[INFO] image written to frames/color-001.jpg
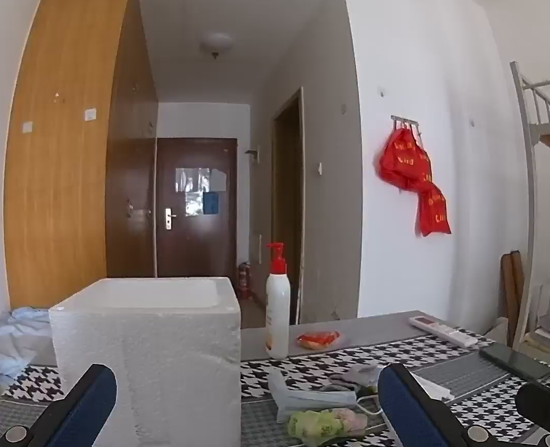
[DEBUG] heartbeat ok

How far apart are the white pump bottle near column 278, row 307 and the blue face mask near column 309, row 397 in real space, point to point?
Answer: 20.7cm or so.
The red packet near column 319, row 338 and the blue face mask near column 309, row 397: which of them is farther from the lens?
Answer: That would be the red packet.
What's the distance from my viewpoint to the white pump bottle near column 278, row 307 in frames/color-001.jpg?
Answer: That's 51.6cm.
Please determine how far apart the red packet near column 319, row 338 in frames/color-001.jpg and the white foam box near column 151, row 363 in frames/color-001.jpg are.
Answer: Just about 38.5cm.
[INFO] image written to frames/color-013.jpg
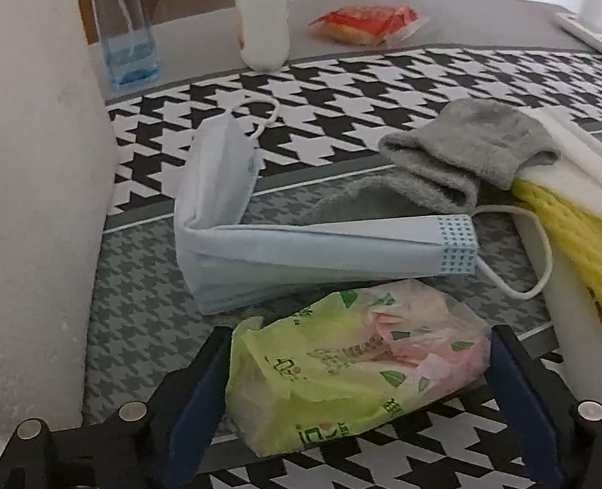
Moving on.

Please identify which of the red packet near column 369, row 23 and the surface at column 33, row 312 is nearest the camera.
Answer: Going with the surface at column 33, row 312.
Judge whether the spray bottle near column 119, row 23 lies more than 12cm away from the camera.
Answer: Yes.
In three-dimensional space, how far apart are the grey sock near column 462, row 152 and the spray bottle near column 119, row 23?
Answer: roughly 24.5cm
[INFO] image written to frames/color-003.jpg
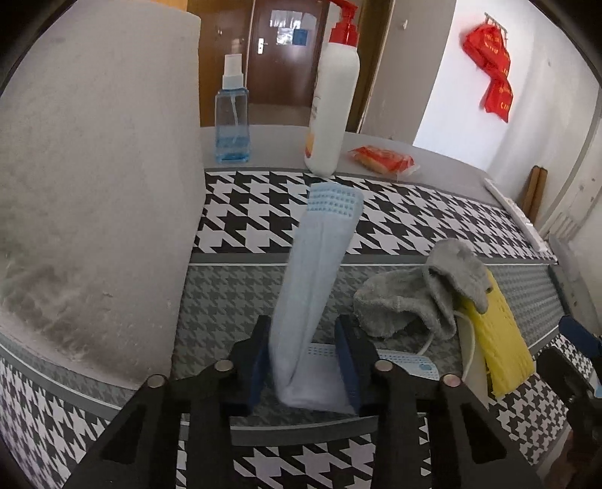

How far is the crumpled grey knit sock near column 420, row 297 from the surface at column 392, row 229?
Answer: Roughly 9.5cm.
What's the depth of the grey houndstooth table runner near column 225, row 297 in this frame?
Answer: About 13.9cm.
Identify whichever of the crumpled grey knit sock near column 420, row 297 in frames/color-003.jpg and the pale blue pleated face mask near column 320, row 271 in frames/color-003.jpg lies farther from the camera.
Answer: My answer is the crumpled grey knit sock.
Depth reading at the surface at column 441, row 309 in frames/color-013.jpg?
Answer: 11.3cm, roughly.
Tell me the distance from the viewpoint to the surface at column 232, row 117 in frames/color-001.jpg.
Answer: The depth is 406.0cm.
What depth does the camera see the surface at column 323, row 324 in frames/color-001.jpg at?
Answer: It's 70.5cm away.
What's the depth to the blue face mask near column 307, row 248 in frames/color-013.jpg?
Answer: About 11.1cm from the camera.
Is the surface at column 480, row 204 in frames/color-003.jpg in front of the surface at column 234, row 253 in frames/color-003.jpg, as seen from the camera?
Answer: No.
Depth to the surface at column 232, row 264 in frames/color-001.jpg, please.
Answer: 406.0cm.
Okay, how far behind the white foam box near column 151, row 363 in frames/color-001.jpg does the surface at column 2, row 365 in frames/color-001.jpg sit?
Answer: 51.9cm behind.
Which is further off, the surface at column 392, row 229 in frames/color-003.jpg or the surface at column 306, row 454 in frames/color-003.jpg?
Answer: The surface at column 392, row 229 in frames/color-003.jpg is farther.
